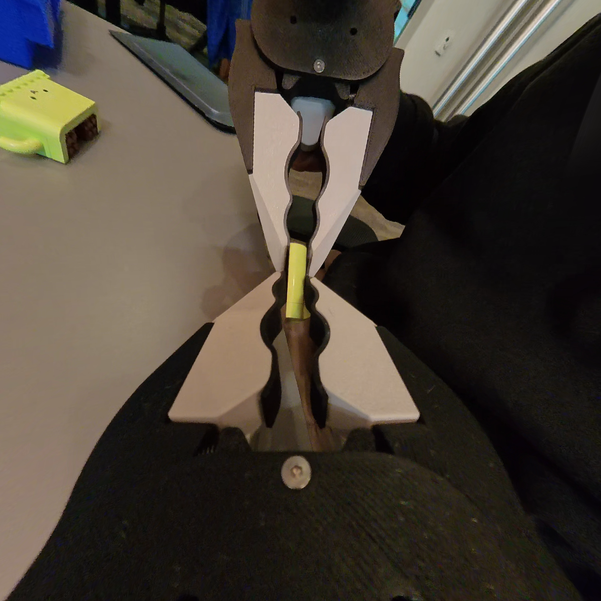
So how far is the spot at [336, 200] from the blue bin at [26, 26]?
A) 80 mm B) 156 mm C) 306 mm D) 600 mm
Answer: C)
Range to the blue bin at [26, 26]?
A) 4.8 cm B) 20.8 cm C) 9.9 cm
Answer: B)
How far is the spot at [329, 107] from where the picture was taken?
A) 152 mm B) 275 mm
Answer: A)
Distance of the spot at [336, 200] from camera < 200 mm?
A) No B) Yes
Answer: B)
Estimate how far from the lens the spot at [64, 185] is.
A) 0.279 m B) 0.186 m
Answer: B)
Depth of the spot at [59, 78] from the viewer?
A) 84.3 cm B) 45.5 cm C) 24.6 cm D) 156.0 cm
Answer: C)
